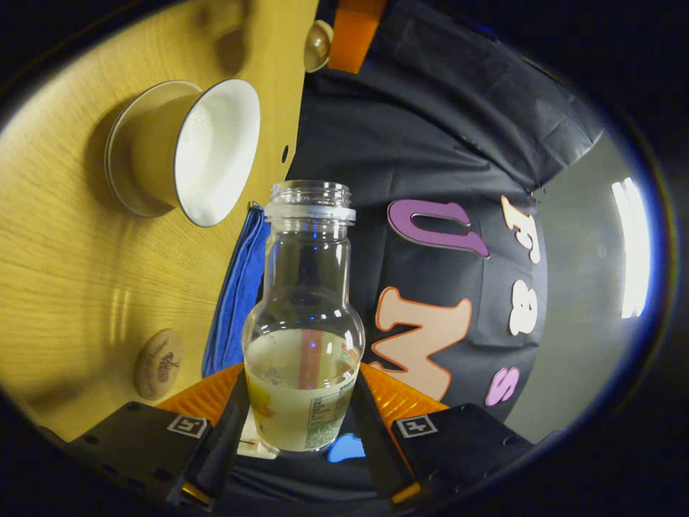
Which one's further back, the point at [268, 285] or the point at [381, 151]? -> the point at [381, 151]
Looking at this photo, is the point at [433, 164] or the point at [369, 212] farther from where the picture was taken? -> the point at [433, 164]
What's the distance to the point at [349, 113] from the camera position? -> 30.8 inches
How far apart, point to point, are the point at [349, 113] and the point at [433, 164]? -> 16.5 inches
Where along the depth axis is the point at [326, 168], counting from the camera? -> 28.4 inches
Taking 21 inches as the threshold, is the point at [447, 199] beyond it from the camera? True or false? -> true
